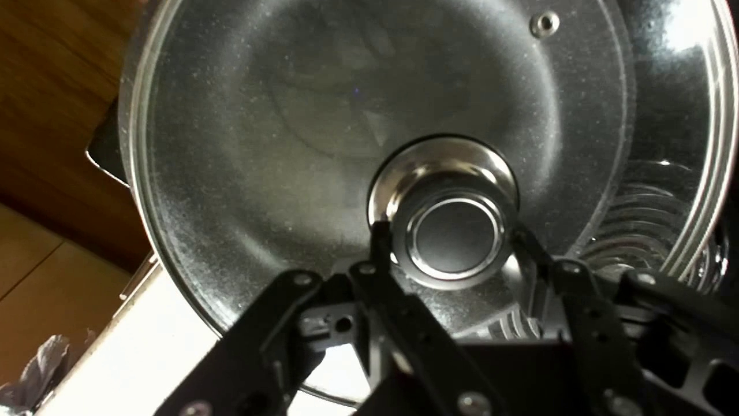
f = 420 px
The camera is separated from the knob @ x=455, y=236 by 17 cm.
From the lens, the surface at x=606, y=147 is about 23 cm away.
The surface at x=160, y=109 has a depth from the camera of 21 cm.
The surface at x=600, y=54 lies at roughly 21 cm from the camera.
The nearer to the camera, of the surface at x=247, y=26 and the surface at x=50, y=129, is the surface at x=247, y=26.
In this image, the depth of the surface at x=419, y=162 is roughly 18 cm.
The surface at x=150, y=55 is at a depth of 19 cm.
